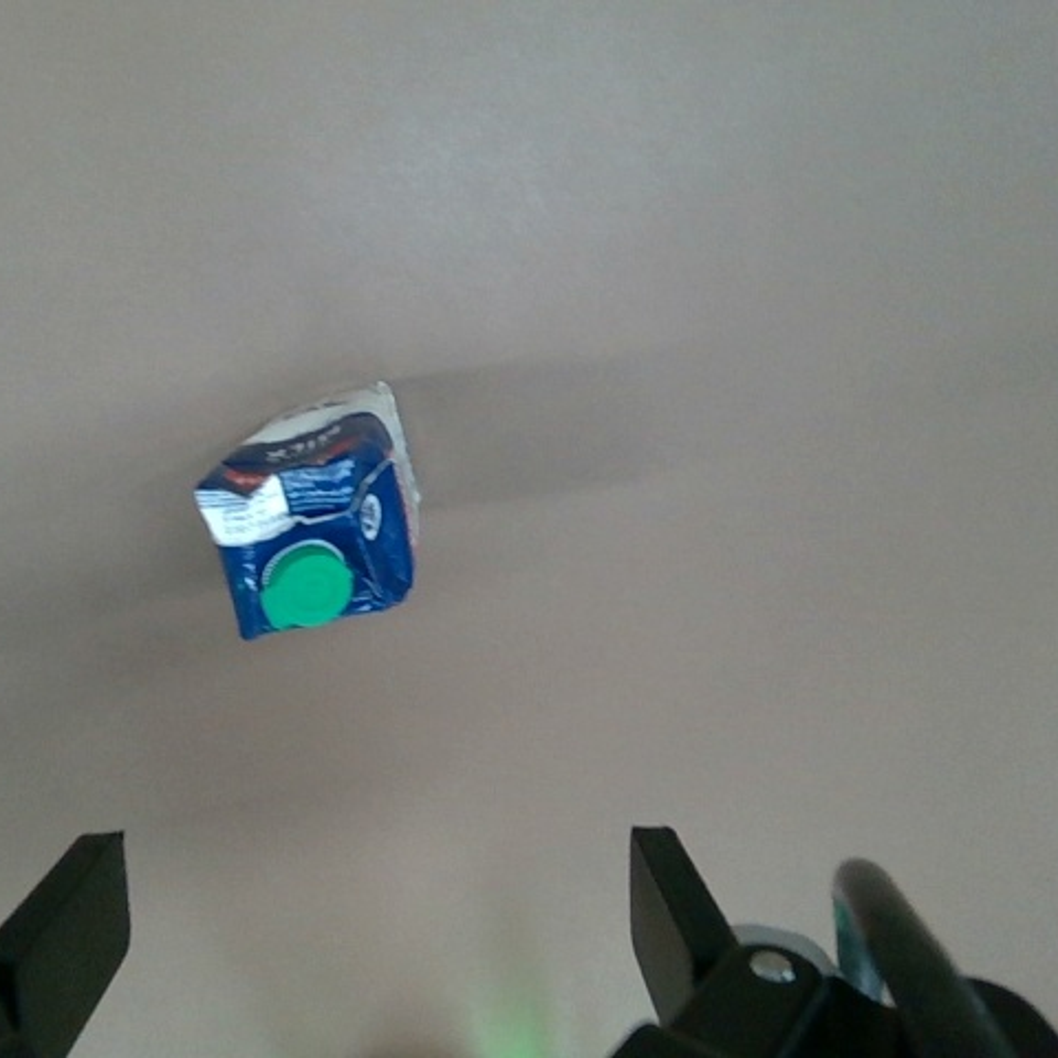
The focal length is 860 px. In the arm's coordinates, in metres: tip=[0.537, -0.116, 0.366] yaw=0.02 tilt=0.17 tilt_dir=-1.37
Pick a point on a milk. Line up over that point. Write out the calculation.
Milk: at (314, 545)
Going straight down, the gripper lands at: (388, 548)
Error right in the picture ≈ -0.027 m
Error up in the picture ≈ 0.009 m
Picture right, in the arm's axes = (cos(yaw), sin(yaw)) = (cos(0.02), sin(0.02)) = (1.000, 0.020)
Picture up, in the arm's axes = (-sin(yaw), cos(yaw)) = (-0.020, 1.000)
Move = error right × picture right + error up × picture up = -0.027 × (1.000, 0.020) + 0.009 × (-0.020, 1.000) = (-0.027, 0.008) m
New position = tip + move = (0.537, -0.116) + (-0.027, 0.008) = (0.510, -0.108) m
Length of the move = √((-0.027)² + 0.008²) = 0.028 m
Already lined up (within 0.02 m)? 0.028 ≥ 0.02, so no
